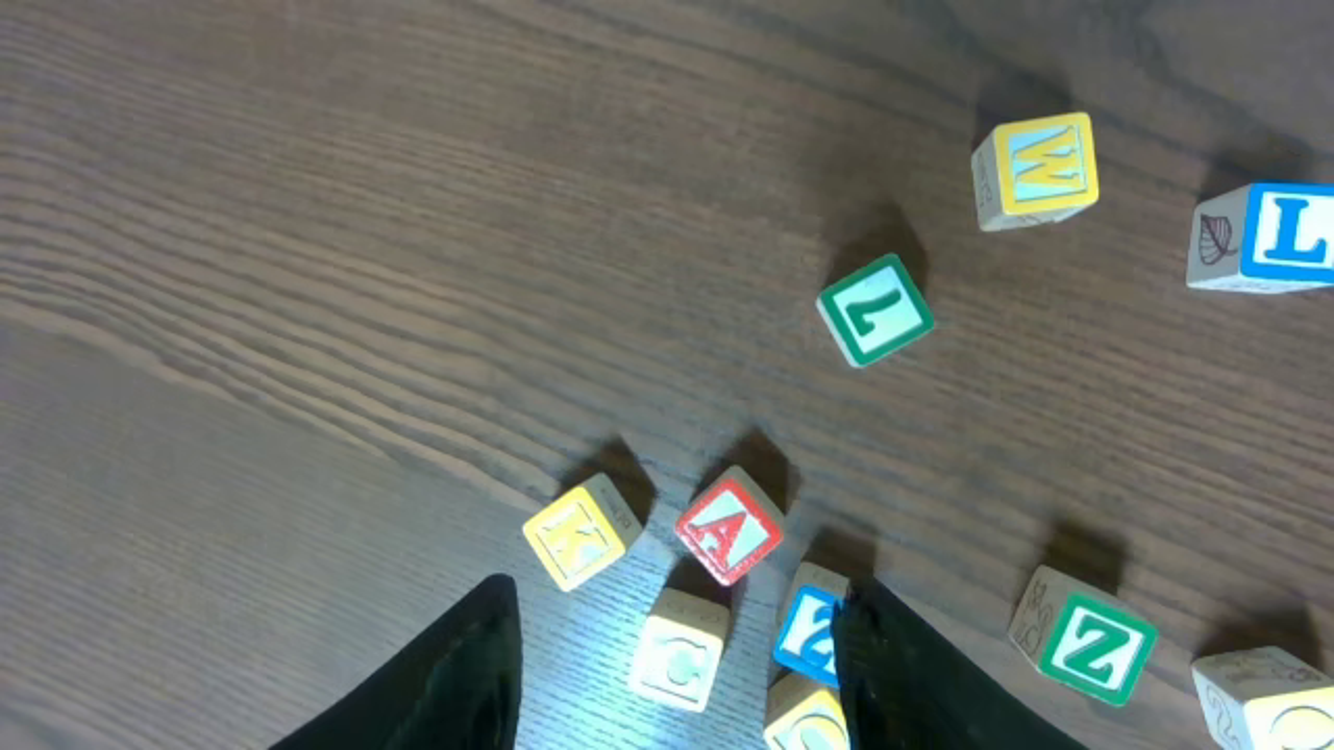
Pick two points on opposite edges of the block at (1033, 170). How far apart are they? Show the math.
Real size ≈ 3.3 cm
Opposite edges: (1026, 122), (1042, 221)
Size in pixels = sqrt((1042 - 1026)^2 + (221 - 122)^2) = 100 px
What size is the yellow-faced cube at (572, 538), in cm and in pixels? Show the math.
Real size ≈ 3.9 cm
Opposite edges: (540, 560), (627, 502)
Size in pixels = sqrt((627 - 540)^2 + (560 - 502)^2) = 105 px
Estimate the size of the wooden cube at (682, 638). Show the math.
Real size ≈ 4.0 cm
Opposite edges: (663, 703), (696, 595)
Size in pixels = sqrt((696 - 663)^2 + (703 - 595)^2) = 113 px
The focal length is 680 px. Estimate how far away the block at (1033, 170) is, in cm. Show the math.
Distance = focal length * real size / size in pixels = 680 * 3.3 / 100 = 22.4 cm
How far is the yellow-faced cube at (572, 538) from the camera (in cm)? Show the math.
Distance = focal length * real size / size in pixels = 680 * 3.9 / 105 = 25.3 cm
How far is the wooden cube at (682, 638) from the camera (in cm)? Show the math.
Distance = focal length * real size / size in pixels = 680 * 4.0 / 113 = 24.1 cm
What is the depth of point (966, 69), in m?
0.252
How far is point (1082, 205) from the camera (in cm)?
21.9
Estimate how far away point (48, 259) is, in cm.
32.5
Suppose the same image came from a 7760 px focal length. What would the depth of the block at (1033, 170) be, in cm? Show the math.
Distance = focal length * real size / size in pixels = 7760 * 3.3 / 100 = 256.1 cm
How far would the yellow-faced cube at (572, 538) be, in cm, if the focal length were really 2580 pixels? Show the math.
Distance = focal length * real size / size in pixels = 2580 * 3.9 / 105 = 95.8 cm
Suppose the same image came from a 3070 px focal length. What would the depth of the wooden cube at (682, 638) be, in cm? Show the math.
Distance = focal length * real size / size in pixels = 3070 * 4.0 / 113 = 108.7 cm
